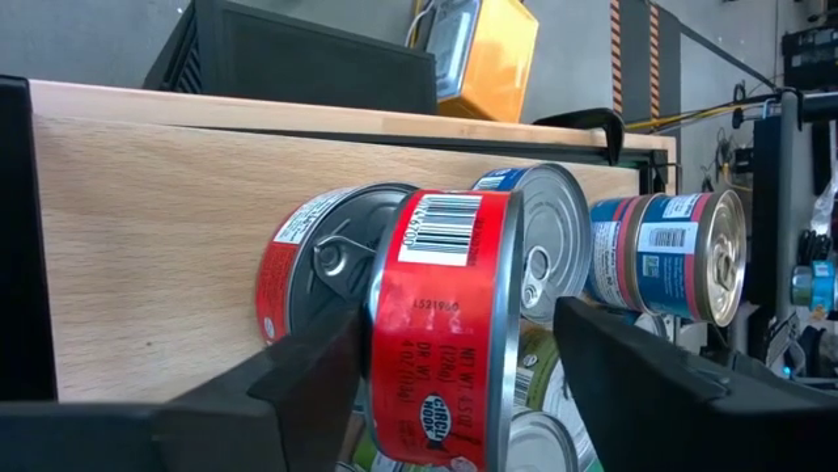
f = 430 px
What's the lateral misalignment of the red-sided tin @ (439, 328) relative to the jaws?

6 mm to the left

